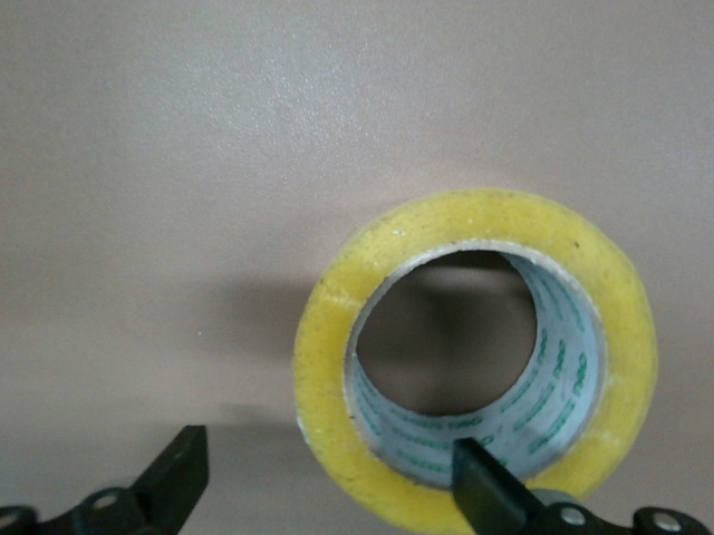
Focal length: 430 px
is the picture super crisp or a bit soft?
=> a bit soft and grainy
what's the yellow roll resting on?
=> the yellow roll is resting on a plain greyish-beige surface.
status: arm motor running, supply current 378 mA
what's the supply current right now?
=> the supply current is 378 mA.
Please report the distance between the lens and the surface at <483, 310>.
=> 16.9 cm
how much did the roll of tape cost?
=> i can't tell what it cost from the photo.
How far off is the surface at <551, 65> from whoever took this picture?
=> 15.6 cm
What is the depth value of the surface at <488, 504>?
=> 11.1 cm
